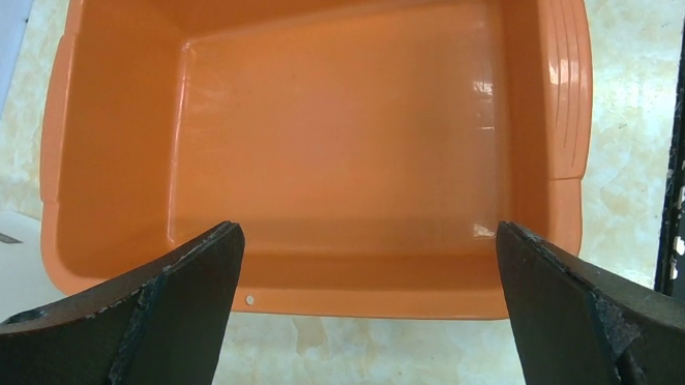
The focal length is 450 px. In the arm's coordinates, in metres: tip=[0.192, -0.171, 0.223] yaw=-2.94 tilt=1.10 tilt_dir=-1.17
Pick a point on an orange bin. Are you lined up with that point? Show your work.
Orange bin: pixel (322, 81)
Going straight down, the gripper lands at: (465, 252)
Offset right in the picture ≈ -0.120 m
Offset up in the picture ≈ 0.153 m
Picture right, in the arm's axes = (cos(yaw), sin(yaw)) = (cos(-2.94), sin(-2.94)) = (-0.980, -0.200)
Picture up, in the arm's axes = (-sin(yaw), cos(yaw)) = (0.200, -0.980)
Move = offset right × picture right + offset up × picture up = -0.120 × (-0.980, -0.200) + 0.153 × (0.200, -0.980) = (0.148, -0.126) m
New position = tip + move = (0.192, -0.171) + (0.148, -0.126) = (0.340, -0.297) m
Distance to move = √(0.148² + (-0.126)²) = 0.194 m
Lined up (within 0.02 m)? 0.194 ≥ 0.02, so no
